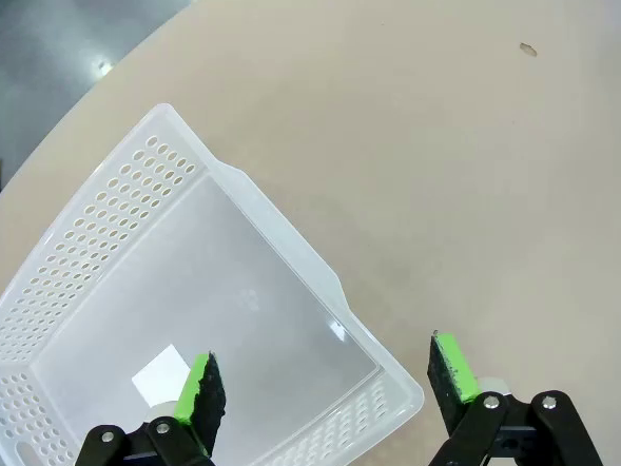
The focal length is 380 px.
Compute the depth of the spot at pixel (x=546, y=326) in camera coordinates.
234 mm.
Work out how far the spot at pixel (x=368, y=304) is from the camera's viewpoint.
243 mm.
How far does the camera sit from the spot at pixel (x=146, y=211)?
243 mm.
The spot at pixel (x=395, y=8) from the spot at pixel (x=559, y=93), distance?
161 mm.
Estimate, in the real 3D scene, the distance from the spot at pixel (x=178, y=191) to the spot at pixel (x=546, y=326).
279 mm.
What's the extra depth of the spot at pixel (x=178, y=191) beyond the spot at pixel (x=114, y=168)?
55 mm.
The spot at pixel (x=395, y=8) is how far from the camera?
288 mm.
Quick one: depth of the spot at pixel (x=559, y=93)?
268 mm.
